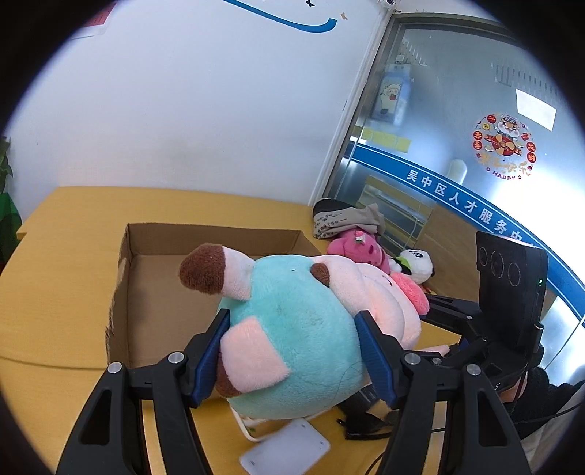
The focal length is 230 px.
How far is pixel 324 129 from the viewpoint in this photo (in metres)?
1.037

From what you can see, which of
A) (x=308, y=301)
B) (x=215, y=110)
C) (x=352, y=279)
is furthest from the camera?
(x=215, y=110)

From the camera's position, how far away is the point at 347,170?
47.52 inches

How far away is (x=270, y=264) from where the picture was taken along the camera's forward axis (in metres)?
0.124

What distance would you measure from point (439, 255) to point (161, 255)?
982mm

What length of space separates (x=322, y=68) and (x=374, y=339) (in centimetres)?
119.6

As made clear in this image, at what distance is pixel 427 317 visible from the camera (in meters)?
0.188

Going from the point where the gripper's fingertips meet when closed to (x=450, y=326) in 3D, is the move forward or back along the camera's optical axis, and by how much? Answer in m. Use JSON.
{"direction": "forward", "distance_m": 0.039}

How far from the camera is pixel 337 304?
0.375 ft

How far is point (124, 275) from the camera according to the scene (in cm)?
30.5

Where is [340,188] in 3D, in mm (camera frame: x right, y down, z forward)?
(278, -384, 1268)

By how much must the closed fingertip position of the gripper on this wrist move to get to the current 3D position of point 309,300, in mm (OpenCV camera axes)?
(8, -12, -24)

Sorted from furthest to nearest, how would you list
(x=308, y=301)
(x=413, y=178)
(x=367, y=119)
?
(x=367, y=119), (x=413, y=178), (x=308, y=301)

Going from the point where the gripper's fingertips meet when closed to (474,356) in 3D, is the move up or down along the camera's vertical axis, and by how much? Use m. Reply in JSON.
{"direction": "down", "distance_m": 0.044}

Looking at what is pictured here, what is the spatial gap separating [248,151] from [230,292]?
96.4cm

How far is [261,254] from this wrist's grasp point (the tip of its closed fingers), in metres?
0.477

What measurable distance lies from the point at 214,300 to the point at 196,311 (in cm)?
4.8

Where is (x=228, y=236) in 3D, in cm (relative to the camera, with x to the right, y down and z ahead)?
(-15.4, -4.2, 51.6)

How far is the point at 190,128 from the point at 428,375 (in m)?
0.979

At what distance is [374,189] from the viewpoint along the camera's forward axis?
42.49 inches

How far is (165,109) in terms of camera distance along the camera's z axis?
2.059 ft

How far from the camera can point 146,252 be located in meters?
0.420

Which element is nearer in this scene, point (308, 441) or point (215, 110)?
point (308, 441)

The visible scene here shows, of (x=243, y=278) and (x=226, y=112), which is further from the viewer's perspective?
(x=226, y=112)

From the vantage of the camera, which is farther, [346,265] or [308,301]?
[346,265]

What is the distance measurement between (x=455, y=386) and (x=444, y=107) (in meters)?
1.160

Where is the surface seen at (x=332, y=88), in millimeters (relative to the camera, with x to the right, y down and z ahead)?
(197, -843, 908)
